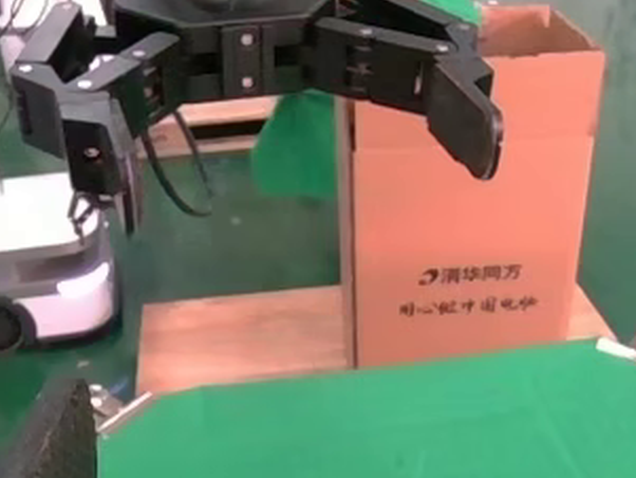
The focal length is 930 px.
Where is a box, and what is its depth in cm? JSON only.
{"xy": [457, 242], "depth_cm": 162.9}
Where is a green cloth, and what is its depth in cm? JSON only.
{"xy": [489, 464], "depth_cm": 85.3}
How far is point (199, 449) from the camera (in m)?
0.896
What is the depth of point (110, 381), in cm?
221.4
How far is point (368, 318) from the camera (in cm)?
171.3
